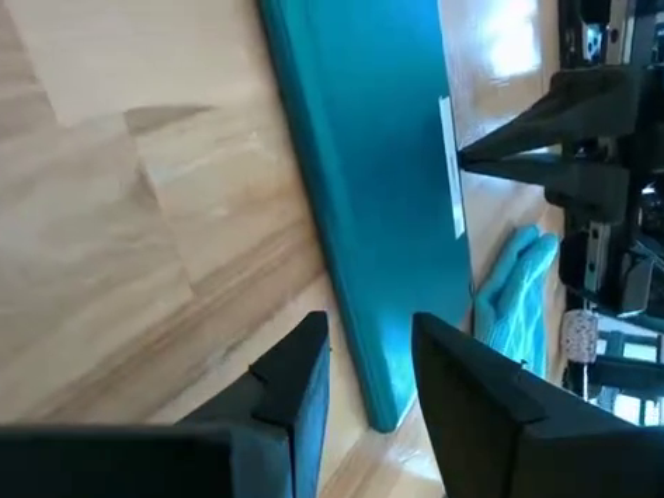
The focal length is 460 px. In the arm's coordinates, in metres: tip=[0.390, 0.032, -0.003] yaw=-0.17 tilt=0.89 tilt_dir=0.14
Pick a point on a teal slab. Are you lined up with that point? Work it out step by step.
Teal slab: at (355, 49)
Spot straight below the gripper: (286, 316)
Error right in the image: about 0.033 m
Error up in the image: about 0.081 m
Image right, in the arm's axes = (cos(yaw), sin(yaw)) = (cos(-0.17), sin(-0.17)) = (0.986, -0.169)
Image up, in the arm's axes = (-sin(yaw), cos(yaw)) = (0.169, 0.986)
Move = error right * image right + error up * image up = 0.033 * (0.986, -0.169) + 0.081 * (0.169, 0.986) = (0.046, 0.074) m
Target = tip + move = (0.390, 0.032) + (0.046, 0.074) = (0.436, 0.106) m
Distance to move = sqrt(0.046^2 + 0.074^2) = 0.087 m
Lined up (within 0.02 m)? 0.087 >= 0.02, so no
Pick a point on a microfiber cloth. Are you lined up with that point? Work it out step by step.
Microfiber cloth: at (508, 303)
Spot straight below the gripper: (286, 316)
Error right in the image: about 0.197 m
Error up in the image: about -0.030 m (as if seen from straight overhead; perspective puts the point's pixel above the landing spot)
Image right, in the arm's axes = (cos(yaw), sin(yaw)) = (cos(-0.17), sin(-0.17)) = (0.986, -0.169)
Image up, in the arm's axes = (-sin(yaw), cos(yaw)) = (0.169, 0.986)
Move = error right * image right + error up * image up = 0.197 * (0.986, -0.169) + (-0.030) * (0.169, 0.986) = (0.189, -0.063) m
Target = tip + move = (0.390, 0.032) + (0.189, -0.063) = (0.579, -0.031) m
Distance to move = sqrt(0.189^2 + (-0.063)^2) = 0.199 m
Lined up (within 0.02 m)? 0.199 >= 0.02, so no
